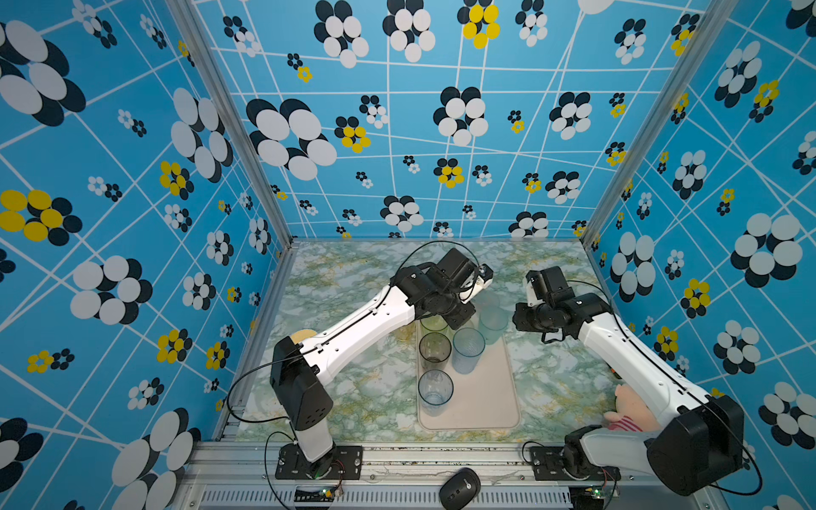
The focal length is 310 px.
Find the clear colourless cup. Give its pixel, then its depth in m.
(486, 298), 0.977 m
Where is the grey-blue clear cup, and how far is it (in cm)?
(434, 392), 84.2 cm
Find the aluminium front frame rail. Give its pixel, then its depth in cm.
(409, 475), 73.9 cm
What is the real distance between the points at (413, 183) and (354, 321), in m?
0.715
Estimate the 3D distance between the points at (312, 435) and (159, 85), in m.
0.786
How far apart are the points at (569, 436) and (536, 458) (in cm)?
12.8
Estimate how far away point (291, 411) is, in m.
0.458
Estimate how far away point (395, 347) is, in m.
0.947
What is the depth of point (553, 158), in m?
1.006
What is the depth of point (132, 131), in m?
0.601
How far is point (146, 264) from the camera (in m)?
0.624
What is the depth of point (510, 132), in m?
0.943
